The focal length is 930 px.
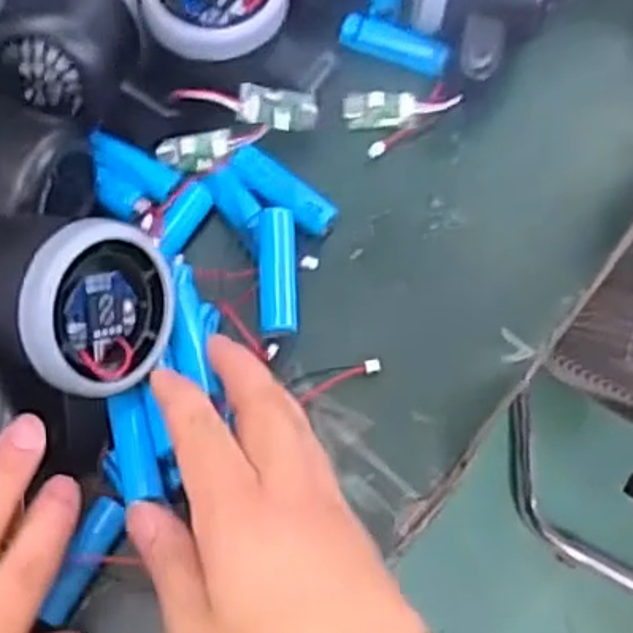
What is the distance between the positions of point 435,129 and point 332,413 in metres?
0.139

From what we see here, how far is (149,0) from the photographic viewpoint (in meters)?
0.382

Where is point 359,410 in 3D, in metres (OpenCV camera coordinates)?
(0.016, 0.038, 0.367)

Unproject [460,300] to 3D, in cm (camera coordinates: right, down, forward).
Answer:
(5.8, -0.5, 39.1)

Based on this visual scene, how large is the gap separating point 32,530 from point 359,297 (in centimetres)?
16.9

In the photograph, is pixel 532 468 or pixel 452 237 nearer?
pixel 452 237

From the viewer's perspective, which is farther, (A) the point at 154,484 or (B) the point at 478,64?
(B) the point at 478,64

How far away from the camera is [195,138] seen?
1.319ft

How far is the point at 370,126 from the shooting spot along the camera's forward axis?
42.1 cm

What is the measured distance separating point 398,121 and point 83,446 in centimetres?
20.0

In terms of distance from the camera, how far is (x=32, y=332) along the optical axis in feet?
0.950

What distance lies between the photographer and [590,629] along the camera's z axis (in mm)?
1064

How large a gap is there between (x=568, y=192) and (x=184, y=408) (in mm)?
200

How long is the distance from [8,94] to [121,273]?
0.354ft

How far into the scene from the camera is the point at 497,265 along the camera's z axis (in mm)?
396

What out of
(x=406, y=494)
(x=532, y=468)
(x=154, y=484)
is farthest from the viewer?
(x=532, y=468)

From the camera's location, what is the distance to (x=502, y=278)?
15.47 inches

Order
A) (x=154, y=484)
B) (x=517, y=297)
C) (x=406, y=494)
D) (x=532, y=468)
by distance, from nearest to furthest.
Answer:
(x=154, y=484)
(x=406, y=494)
(x=517, y=297)
(x=532, y=468)

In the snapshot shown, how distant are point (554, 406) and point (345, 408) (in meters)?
0.841

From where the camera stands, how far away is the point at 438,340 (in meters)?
0.386

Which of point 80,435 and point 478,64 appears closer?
point 80,435

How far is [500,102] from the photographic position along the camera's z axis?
0.428 metres

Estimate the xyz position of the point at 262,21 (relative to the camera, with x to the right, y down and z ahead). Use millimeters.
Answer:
(-23, -117, 385)
